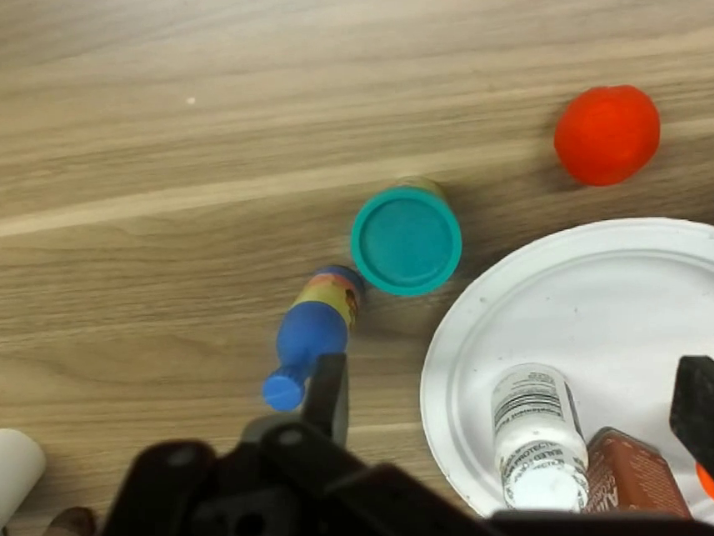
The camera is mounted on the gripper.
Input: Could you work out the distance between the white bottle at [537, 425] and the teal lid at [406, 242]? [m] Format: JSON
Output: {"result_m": 0.111}
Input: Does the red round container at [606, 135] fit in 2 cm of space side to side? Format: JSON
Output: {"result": false}
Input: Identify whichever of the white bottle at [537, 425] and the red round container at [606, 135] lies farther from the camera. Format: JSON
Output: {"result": "white bottle"}
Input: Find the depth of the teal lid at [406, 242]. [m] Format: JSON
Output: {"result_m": 0.280}
